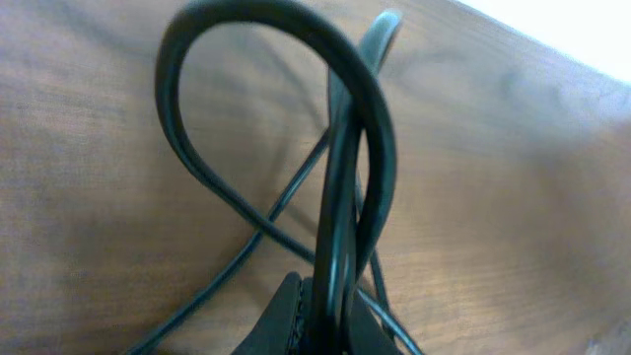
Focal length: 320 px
Tell me whether the surface at (128, 340) is closer to the camera than the surface at (285, 115).
A. No B. Yes
B.

What's the as-the-crow-flies distance from the surface at (492, 322) to the surface at (331, 267)?
A. 17.4 centimetres B. 29.7 centimetres
A.

Which of the surface at (68, 213) and the surface at (331, 267) is at the front, depth-wise?
A. the surface at (68, 213) B. the surface at (331, 267)
B.

Is the surface at (236, 304) in excess of 6 centimetres from the lens?
A. No B. Yes
B.

Where along the depth axis is the surface at (45, 321), counting from the camera?
A. 19.3 centimetres B. 5.2 centimetres C. 10.0 centimetres
C.

